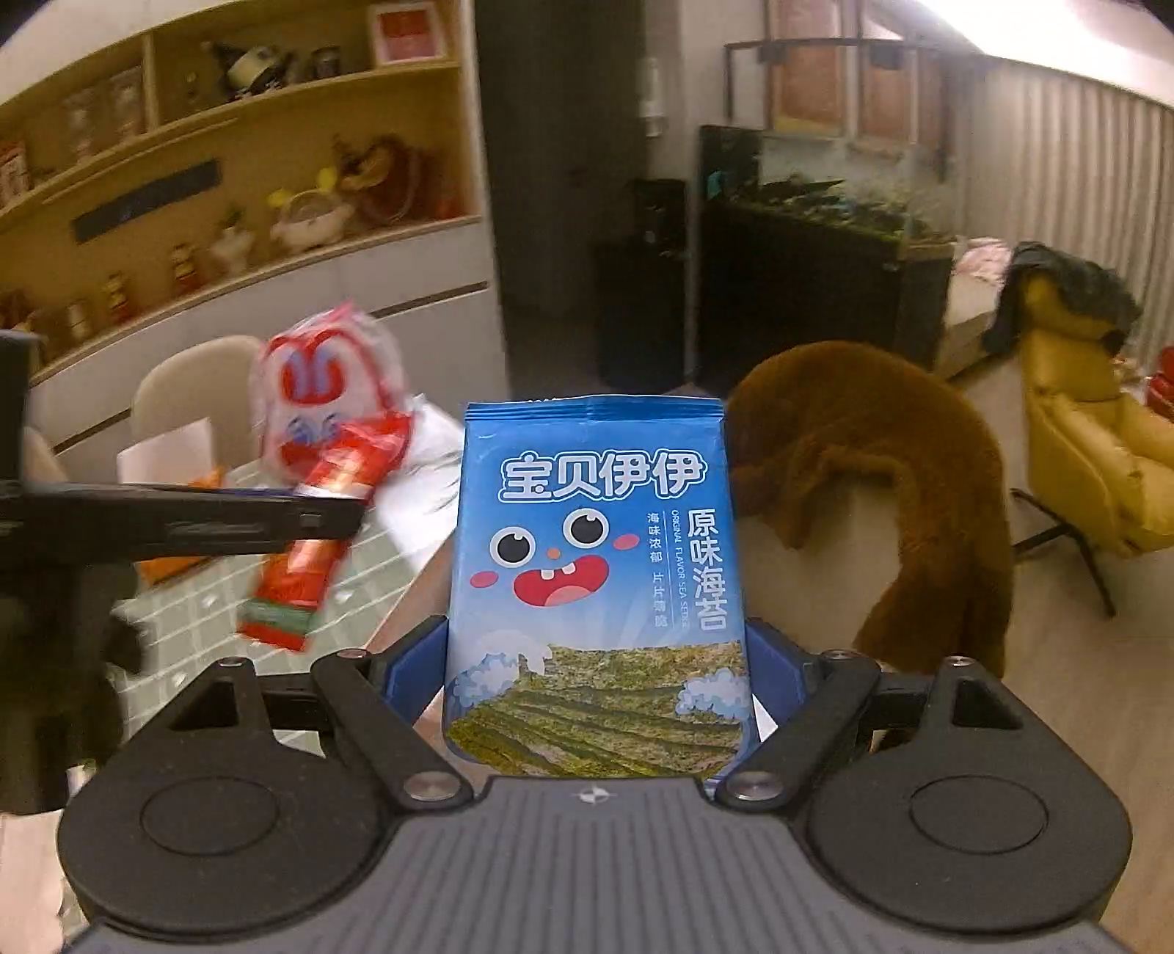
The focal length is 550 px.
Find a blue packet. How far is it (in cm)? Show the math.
Pixel: (596, 637)
Opposite edges: (453, 584), (740, 588)
Apparent size = √((740 - 453)² + (588 - 584)²) = 287 px
Physical size ≈ 7.0 cm
Depth = focal length × physical size / apparent size = 550 × 7.0 / 287 = 13.4 cm
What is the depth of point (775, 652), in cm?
10.8
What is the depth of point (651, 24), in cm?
170.7
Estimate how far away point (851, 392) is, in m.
0.637
